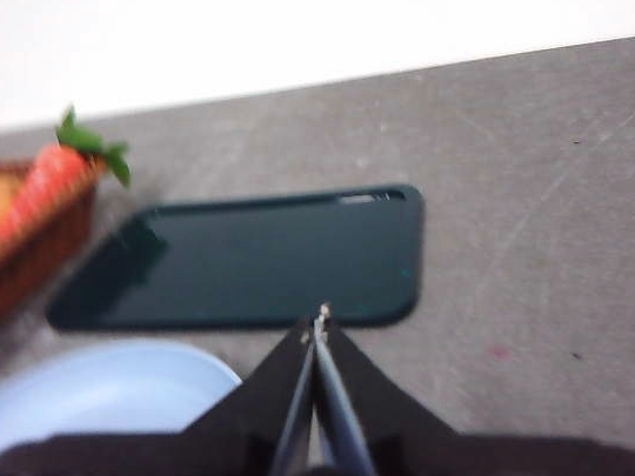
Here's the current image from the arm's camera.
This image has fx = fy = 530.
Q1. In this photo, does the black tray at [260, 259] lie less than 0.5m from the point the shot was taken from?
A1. Yes.

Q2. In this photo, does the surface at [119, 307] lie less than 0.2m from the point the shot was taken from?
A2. No.

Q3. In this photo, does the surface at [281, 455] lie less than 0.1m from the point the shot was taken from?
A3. Yes.

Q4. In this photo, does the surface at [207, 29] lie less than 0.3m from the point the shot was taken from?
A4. No.

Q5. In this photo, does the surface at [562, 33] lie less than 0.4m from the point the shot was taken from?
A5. No.

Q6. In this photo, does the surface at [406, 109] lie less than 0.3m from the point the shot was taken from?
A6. No.

